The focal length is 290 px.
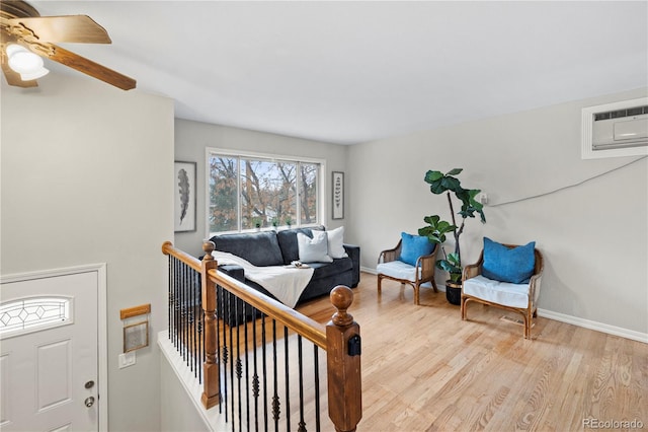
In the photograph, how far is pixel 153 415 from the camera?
282cm

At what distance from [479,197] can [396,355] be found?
2.51 m

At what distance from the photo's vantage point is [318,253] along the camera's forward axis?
170 inches

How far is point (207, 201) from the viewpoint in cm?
394

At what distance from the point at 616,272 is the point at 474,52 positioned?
278 cm

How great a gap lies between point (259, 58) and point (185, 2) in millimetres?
663

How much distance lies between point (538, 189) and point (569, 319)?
153cm

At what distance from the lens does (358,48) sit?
2029mm

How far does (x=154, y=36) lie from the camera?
1861 mm

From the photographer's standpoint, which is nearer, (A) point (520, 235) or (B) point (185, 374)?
(B) point (185, 374)

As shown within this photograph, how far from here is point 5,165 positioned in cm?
214

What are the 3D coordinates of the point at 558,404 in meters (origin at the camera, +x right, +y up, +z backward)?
(1.62, -1.30, -2.00)

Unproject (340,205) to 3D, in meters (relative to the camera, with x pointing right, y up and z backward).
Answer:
(0.33, 0.21, -5.72)

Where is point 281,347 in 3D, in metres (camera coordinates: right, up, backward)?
(-0.39, -1.23, -2.70)

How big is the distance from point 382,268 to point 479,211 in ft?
5.01

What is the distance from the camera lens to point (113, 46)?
1.98m

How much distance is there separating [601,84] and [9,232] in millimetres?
5252

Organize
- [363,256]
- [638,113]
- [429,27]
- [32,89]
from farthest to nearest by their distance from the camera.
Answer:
[363,256] → [638,113] → [32,89] → [429,27]

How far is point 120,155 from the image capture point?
2627mm

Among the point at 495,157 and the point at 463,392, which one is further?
the point at 495,157

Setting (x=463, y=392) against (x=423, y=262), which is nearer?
(x=463, y=392)

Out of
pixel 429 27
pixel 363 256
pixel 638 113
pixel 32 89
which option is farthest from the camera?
pixel 363 256

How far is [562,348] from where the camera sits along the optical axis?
107 inches
